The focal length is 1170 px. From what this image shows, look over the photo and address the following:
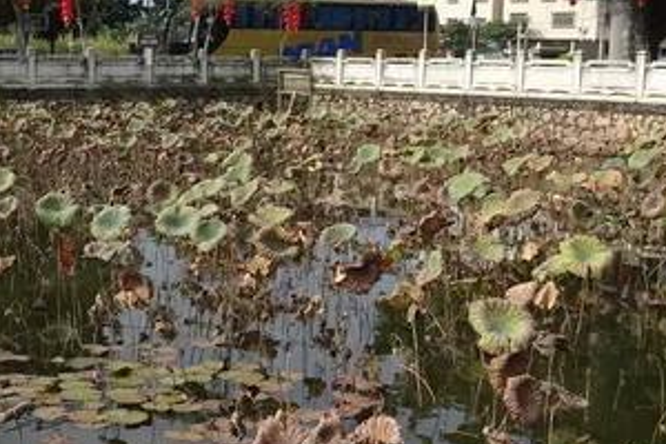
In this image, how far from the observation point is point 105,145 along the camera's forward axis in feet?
50.7

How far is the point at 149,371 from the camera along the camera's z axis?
7.72 metres

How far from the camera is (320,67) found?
1315 inches

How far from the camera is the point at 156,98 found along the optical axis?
3141 cm

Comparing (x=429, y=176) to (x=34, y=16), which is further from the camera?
(x=34, y=16)

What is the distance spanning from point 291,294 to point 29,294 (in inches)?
94.1

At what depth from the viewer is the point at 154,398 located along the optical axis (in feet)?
23.3

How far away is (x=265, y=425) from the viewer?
14.0ft

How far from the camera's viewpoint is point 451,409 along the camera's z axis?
7715mm

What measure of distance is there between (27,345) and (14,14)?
3498 centimetres

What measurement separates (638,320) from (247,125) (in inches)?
445

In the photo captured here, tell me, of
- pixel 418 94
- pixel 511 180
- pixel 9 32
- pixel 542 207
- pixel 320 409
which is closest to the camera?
pixel 320 409

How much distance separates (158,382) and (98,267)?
4.21 metres

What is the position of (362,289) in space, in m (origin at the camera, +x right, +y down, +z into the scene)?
(0.18, 0.42, 7.31)

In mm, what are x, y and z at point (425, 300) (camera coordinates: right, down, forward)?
(672, 588, 8852)

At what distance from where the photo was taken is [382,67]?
100 feet

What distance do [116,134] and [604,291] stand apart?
8503 millimetres

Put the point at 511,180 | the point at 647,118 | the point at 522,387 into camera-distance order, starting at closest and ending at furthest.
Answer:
the point at 522,387 < the point at 511,180 < the point at 647,118

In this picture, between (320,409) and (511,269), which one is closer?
(320,409)

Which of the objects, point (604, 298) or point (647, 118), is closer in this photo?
point (604, 298)

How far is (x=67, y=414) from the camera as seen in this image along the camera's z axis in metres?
6.81

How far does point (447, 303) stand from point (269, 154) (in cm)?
793

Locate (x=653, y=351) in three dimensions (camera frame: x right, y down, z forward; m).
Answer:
(2.37, 0.97, 9.12)
